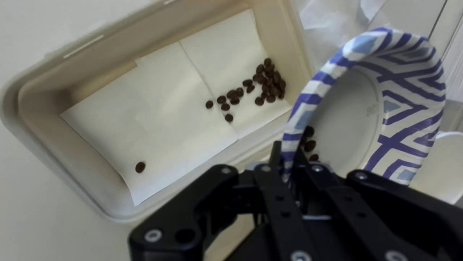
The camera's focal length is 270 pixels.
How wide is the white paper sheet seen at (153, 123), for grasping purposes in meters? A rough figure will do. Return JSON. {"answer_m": 0.12}
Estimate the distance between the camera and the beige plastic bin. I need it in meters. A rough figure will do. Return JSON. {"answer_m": 0.21}
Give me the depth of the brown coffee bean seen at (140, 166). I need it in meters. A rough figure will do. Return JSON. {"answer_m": 0.28}
